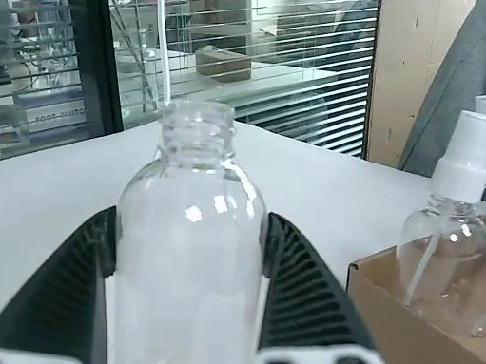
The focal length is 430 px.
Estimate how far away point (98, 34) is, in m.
0.754
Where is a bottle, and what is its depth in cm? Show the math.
Pixel: (192, 218)
Edges: (117, 253), (261, 257)
Size in pixels = sqrt((261 - 117)**2 + (257 - 253)**2) = 144 px
Physical size ~ 4.2 cm
Distance = focal length * physical size / size in pixels = 430 * 4.2 / 144 = 12.5 cm
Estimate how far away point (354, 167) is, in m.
0.565
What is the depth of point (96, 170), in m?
0.591
